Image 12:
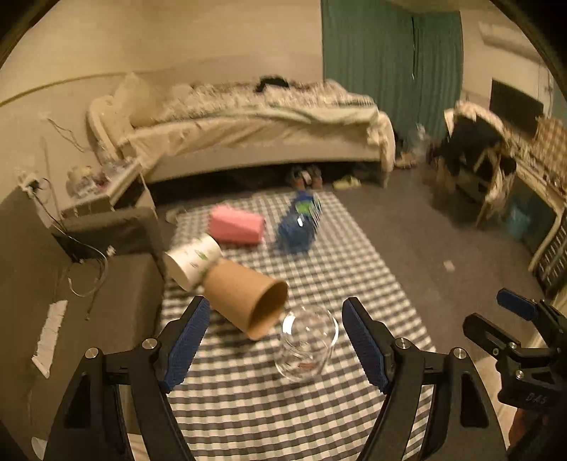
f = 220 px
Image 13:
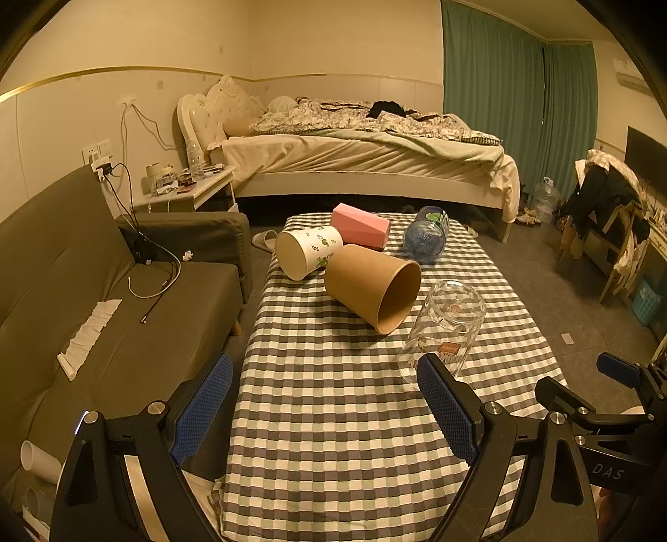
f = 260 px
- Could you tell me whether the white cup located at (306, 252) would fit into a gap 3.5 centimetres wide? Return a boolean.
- false
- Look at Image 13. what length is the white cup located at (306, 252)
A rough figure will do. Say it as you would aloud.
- ten centimetres
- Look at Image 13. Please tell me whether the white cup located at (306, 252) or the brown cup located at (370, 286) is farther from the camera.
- the white cup
